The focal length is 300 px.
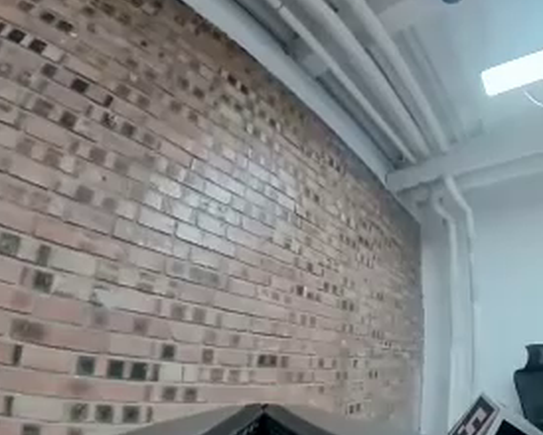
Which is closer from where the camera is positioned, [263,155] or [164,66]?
[164,66]

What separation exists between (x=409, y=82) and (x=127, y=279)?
1751 mm

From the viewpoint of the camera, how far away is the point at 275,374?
40.35 inches

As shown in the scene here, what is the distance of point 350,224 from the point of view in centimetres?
168.5

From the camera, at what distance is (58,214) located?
0.651 meters

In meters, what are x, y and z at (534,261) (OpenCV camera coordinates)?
(2.136, 0.318, 1.952)

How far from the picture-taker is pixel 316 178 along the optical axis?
152.5 centimetres

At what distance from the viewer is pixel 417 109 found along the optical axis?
188.6 cm

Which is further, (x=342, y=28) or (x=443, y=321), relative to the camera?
(x=443, y=321)

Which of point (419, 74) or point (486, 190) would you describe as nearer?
point (419, 74)

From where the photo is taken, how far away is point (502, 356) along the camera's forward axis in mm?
1873

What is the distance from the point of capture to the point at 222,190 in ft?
3.453

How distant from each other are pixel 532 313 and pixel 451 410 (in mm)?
1008

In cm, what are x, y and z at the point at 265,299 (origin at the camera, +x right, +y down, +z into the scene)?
(-2.2, 30.4, 107.9)

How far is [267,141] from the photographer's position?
130.0cm

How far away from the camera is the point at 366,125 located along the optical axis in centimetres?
211.1

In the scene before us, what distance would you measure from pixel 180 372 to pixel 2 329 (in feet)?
1.574

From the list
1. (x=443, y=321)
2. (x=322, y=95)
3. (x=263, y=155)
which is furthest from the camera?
(x=443, y=321)

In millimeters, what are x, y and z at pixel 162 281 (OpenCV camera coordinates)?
(-311, 180, 811)

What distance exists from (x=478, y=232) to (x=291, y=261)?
6.786 feet

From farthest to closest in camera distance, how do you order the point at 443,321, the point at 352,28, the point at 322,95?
the point at 443,321, the point at 322,95, the point at 352,28

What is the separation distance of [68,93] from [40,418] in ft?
2.738

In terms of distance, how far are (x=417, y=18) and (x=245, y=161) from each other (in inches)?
47.24
